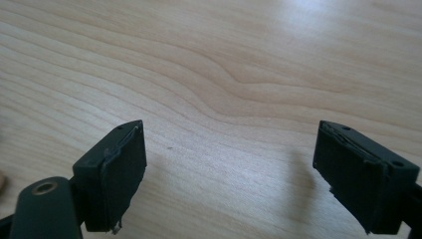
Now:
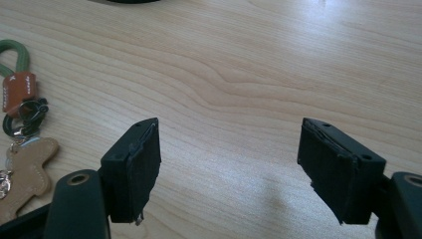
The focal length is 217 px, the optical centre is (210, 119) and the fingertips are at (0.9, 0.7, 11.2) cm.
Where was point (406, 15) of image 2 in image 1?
out of view
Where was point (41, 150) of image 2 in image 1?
out of view
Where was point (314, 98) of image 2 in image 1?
[352, 103]
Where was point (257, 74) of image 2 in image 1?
[276, 71]
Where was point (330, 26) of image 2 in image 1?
[361, 8]
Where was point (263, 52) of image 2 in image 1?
[281, 42]
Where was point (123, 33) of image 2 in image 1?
[99, 15]
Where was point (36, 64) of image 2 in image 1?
out of view
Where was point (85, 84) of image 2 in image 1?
[46, 85]
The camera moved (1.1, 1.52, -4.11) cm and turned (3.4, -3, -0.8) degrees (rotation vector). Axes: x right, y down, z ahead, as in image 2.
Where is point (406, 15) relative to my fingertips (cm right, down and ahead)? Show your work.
In image 1: out of view, so can't triangulate
Depth ≈ 20.2 cm
Right of the camera = (x - centre x) · depth / focal length = (406 - 210) · 20.2 / 217 = 18.2 cm
Down from the camera = (y - centre y) · depth / focal length = (15 - 119) · 20.2 / 217 = -9.7 cm
Offset = (right, down, depth) - fingertips = (18.2, -9.7, 20.2) - (0.9, 0.7, 11.2) = (17.3, -10.4, 9.0) cm
Would the fingertips close on that exact spot? no
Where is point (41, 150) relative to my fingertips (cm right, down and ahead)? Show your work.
In image 1: out of view, so can't triangulate
Depth ≈ 14.3 cm
Right of the camera ≈ -11.3 cm
Down from the camera ≈ 2.1 cm
Offset = (right, down, depth) - fingertips = (-11.3, 2.1, 14.3) - (0.9, 0.7, 11.2) = (-12.2, 1.4, 3.1) cm
Would the fingertips close on that exact spot? no
